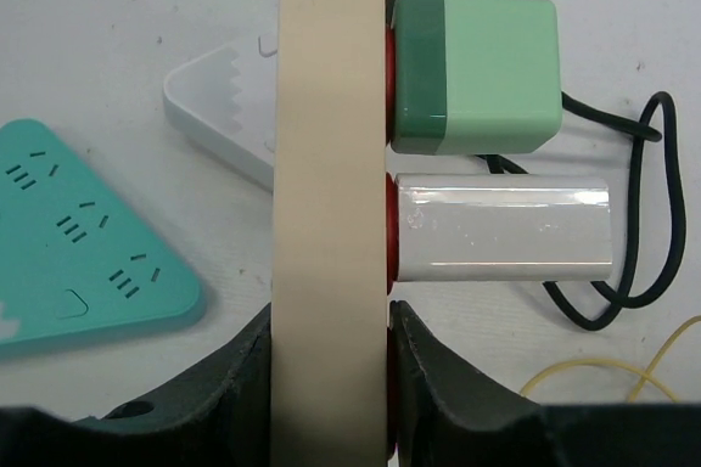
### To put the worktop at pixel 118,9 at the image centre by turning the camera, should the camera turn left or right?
left

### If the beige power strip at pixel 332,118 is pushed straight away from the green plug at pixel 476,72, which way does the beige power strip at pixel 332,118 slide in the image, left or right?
left

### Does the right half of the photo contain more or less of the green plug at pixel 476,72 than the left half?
more

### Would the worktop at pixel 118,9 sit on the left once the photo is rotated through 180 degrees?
no

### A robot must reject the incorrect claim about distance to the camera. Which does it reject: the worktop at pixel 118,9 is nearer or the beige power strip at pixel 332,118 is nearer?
the worktop is nearer

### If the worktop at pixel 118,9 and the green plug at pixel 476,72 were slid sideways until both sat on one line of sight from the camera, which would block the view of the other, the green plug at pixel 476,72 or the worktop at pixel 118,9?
the green plug

